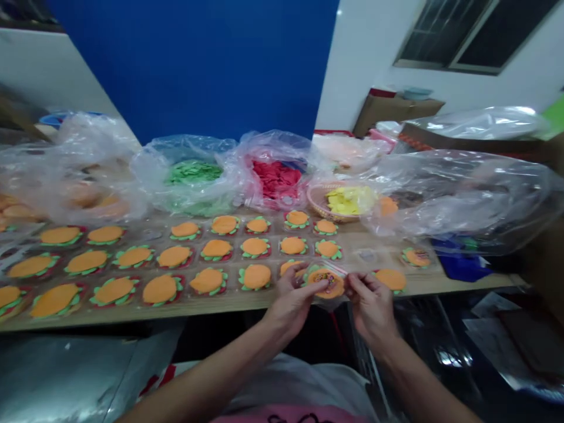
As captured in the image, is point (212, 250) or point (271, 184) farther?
point (271, 184)

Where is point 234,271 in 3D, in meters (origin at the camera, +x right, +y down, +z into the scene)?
(-0.084, 0.143, 0.335)

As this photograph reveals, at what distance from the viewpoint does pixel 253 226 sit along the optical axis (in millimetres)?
382

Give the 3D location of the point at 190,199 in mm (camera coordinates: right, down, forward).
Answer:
(-180, -31, 373)

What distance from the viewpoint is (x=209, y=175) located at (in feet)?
1.271

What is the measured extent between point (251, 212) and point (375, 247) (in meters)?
0.280

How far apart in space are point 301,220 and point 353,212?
13.1 centimetres

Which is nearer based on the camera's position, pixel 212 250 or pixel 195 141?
pixel 212 250

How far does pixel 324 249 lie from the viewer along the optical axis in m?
0.355

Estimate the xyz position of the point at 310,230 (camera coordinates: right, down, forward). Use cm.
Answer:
(6.2, 5.3, 38.6)

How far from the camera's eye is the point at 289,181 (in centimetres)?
47.5

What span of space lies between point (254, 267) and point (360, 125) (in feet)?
2.807

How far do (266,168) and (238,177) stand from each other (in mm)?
99

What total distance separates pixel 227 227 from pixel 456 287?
441mm

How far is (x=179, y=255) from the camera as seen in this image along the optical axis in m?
0.346

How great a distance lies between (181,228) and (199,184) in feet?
0.389

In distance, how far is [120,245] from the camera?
0.345 metres

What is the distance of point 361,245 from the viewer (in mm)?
387

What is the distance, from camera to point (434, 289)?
304 millimetres

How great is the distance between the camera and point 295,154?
41.9 cm
